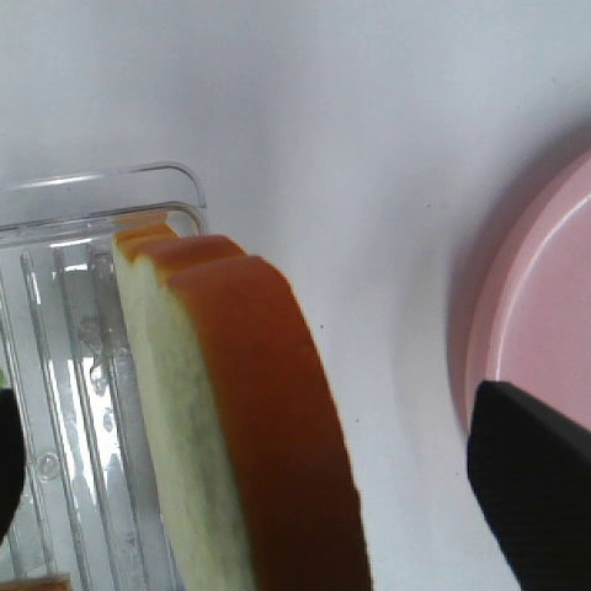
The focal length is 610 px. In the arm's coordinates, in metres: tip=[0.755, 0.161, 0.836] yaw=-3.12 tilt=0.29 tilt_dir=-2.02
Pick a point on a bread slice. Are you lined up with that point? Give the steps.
Bread slice: at (260, 501)
Going straight down, the gripper lands at: (244, 428)
Offset right in the image ≈ -0.002 m
Offset up in the image ≈ 0.000 m
Image right, in the arm's axes = (cos(yaw), sin(yaw)) = (cos(-3.12), sin(-3.12)) = (-1.000, -0.022)
Image up, in the arm's axes = (-sin(yaw), cos(yaw)) = (0.022, -1.000)
Move = offset right × image right + offset up × image up = -0.002 × (-1.000, -0.022) + 0.000 × (0.022, -1.000) = (0.002, 0.000) m
New position = tip + move = (0.755, 0.161) + (0.002, 0.000) = (0.757, 0.161) m
Length of the move = √(0.002² + 0.000²) = 0.002 m
Lined up (within 0.02 m)? 0.002 < 0.02, so yes
